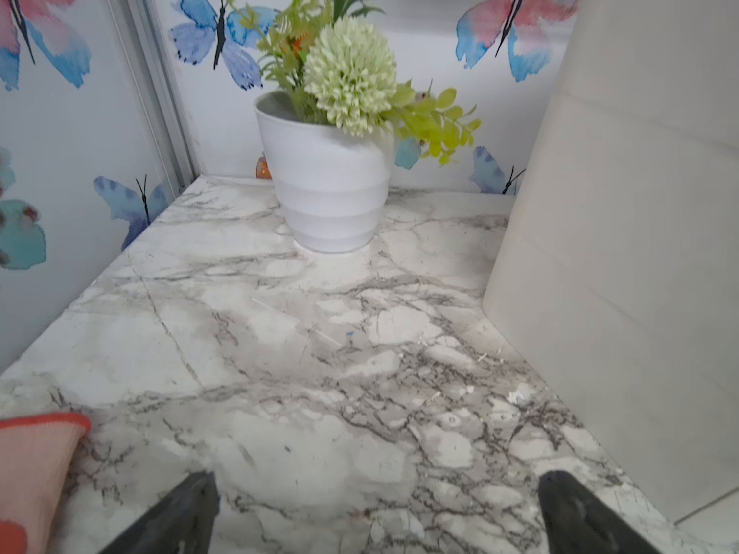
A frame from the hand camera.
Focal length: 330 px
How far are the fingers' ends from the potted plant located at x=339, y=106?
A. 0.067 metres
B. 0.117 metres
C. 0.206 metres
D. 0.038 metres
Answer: C.
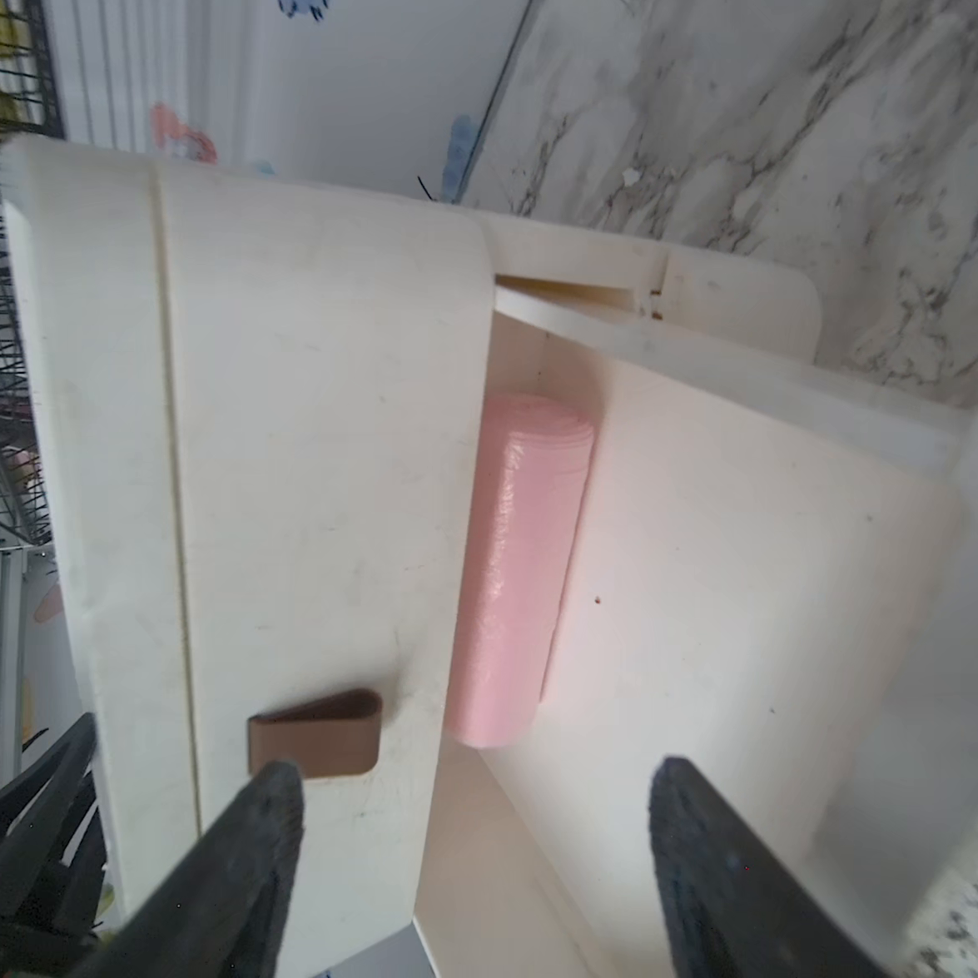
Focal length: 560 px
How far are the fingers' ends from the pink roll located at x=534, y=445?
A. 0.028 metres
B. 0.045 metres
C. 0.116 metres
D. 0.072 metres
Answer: C.
